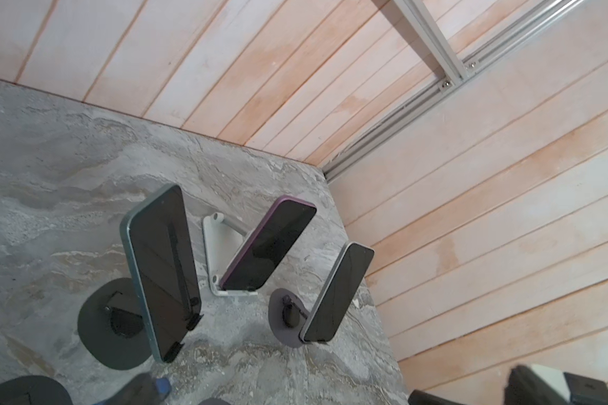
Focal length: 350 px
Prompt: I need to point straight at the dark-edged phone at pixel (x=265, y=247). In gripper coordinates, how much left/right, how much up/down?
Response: left: 79 mm and down: 180 mm

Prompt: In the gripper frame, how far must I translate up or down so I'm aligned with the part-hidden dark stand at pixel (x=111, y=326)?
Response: down: 185 mm

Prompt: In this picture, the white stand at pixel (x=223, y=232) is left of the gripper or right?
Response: left

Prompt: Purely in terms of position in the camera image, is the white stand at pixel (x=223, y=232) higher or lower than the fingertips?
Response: higher

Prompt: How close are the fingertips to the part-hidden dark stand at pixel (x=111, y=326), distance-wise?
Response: 345 mm

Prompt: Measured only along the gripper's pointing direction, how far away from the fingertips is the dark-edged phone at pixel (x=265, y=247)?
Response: 312 mm

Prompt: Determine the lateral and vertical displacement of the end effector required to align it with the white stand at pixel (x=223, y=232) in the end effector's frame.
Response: left: 150 mm and down: 198 mm

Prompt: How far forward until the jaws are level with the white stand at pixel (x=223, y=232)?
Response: 372 mm

